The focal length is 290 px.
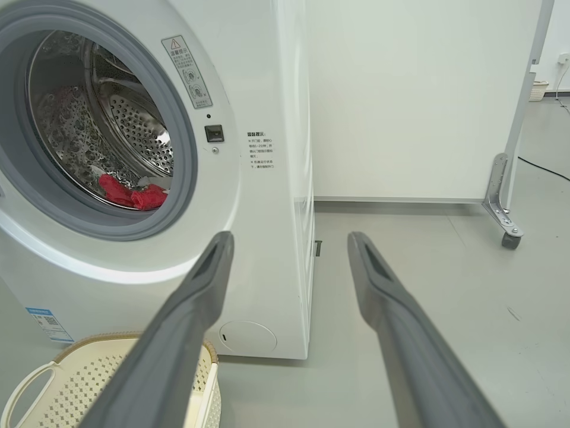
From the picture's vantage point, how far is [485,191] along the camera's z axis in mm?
894

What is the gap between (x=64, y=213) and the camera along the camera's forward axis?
43.1 cm

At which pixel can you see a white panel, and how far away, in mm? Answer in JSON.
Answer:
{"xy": [421, 103], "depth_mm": 784}

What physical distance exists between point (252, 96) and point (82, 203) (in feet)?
1.23

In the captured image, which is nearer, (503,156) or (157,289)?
(157,289)

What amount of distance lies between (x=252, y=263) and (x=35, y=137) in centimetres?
39.6

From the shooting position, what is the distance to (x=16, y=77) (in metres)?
0.38

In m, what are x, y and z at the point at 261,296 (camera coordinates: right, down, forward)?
(-0.037, 0.129, 0.452)

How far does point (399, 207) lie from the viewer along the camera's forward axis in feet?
3.36

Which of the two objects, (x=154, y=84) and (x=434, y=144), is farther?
(x=434, y=144)

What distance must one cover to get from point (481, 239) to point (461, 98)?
40.1 cm

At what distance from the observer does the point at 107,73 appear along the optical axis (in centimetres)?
63.5

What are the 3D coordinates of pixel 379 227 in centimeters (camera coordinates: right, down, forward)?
(29.9, 4.2, 93.0)

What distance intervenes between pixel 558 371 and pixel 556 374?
1.1cm

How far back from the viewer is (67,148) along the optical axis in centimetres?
57.9

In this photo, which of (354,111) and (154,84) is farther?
(354,111)

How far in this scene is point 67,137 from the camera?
59.1 centimetres

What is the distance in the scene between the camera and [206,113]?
0.33 metres
